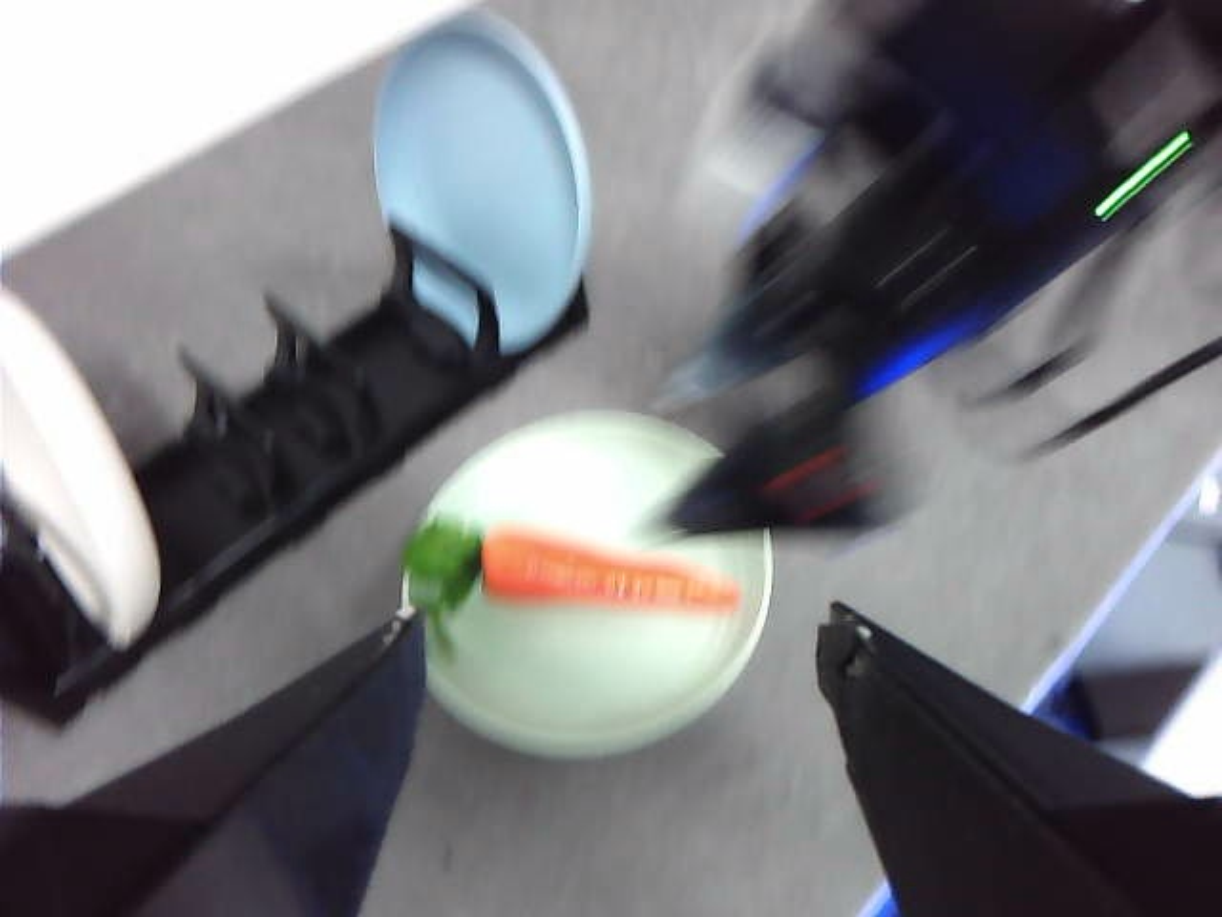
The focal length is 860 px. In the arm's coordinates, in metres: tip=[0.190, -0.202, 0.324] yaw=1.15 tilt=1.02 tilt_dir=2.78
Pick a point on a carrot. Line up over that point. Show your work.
Carrot: pixel (602, 575)
Spot straight below the gripper: below the image
Error right in the image ≈ -0.042 m
Error up in the image ≈ 0.179 m
Image right, in the arm's axes = (cos(yaw), sin(yaw)) = (cos(1.15), sin(1.15)) = (0.408, 0.913)
Image up, in the arm's axes = (-sin(yaw), cos(yaw)) = (-0.913, 0.408)
Move = error right × image right + error up × image up = -0.042 × (0.408, 0.913) + 0.179 × (-0.913, 0.408) = (-0.181, 0.035) m
Target = tip + move = (0.190, -0.202) + (-0.181, 0.035) = (0.009, -0.167) m
Length of the move = √((-0.181)² + 0.035²) = 0.184 m
Already lined up (within 0.02 m)? 0.184 ≥ 0.02, so no
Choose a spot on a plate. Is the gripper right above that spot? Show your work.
Plate: pixel (611, 686)
Spot straight below the gripper: below the image
Error right in the image ≈ -0.039 m
Error up in the image ≈ 0.123 m
Image right, in the arm's axes = (cos(yaw), sin(yaw)) = (cos(1.15), sin(1.15)) = (0.408, 0.913)
Image up, in the arm's axes = (-sin(yaw), cos(yaw)) = (-0.913, 0.408)
Move = error right × image right + error up × image up = -0.039 × (0.408, 0.913) + 0.123 × (-0.913, 0.408) = (-0.128, 0.015) m
Target = tip + move = (0.190, -0.202) + (-0.128, 0.015) = (0.062, -0.187) m
Length of the move = √((-0.128)² + 0.015²) = 0.129 m
Lined up (within 0.02 m)? 0.129 ≥ 0.02, so no
